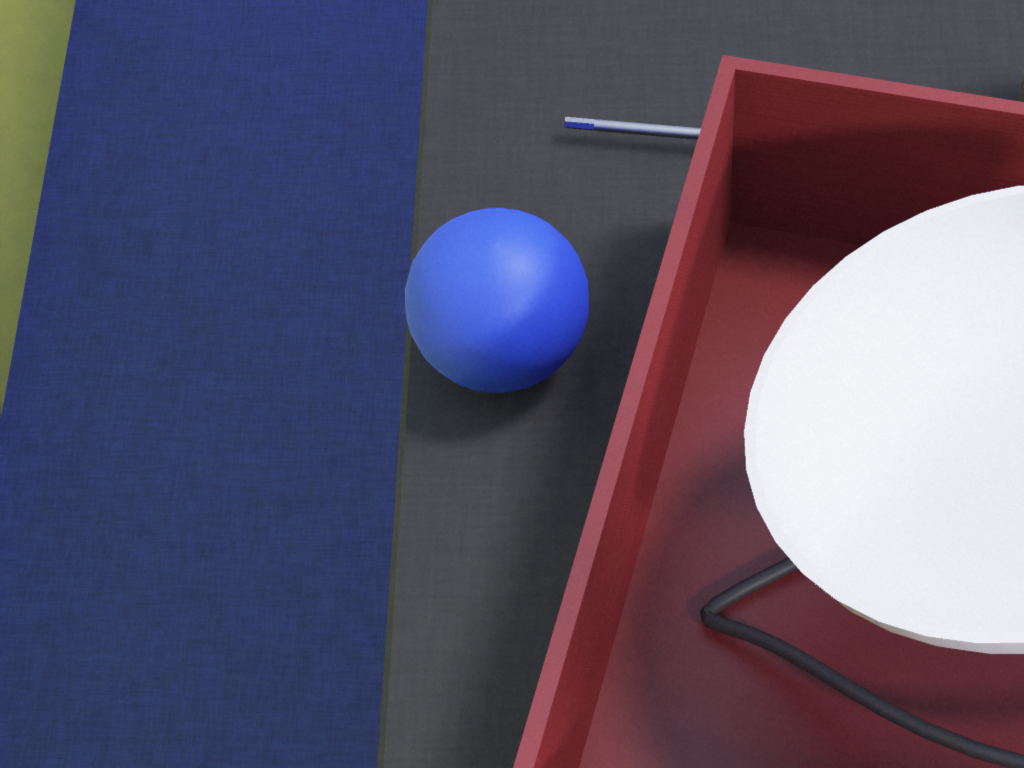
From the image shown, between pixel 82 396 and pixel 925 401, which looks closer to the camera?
pixel 925 401

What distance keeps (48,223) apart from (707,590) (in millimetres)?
1130

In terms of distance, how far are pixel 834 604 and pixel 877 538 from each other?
52 millimetres

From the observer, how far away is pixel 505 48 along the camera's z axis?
907mm

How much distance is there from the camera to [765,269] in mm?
839

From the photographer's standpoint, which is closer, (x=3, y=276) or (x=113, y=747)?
(x=113, y=747)

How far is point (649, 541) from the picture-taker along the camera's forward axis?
30.65 inches

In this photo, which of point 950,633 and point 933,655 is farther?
point 933,655

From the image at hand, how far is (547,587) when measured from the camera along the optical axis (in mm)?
774

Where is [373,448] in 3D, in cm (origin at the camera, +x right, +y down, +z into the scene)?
(-9.0, 4.2, 169.0)

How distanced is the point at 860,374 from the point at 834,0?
8.52 inches

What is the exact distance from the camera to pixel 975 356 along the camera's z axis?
2.445 ft

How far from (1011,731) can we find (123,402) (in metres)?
1.07

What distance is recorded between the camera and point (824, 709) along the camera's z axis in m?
0.74

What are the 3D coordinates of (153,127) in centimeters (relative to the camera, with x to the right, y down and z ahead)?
(-25.6, -18.3, 186.8)

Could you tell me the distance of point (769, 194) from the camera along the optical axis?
0.83 meters

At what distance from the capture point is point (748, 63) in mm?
795

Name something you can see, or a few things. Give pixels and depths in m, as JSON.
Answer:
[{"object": "ball", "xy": [496, 300], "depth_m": 0.775}]
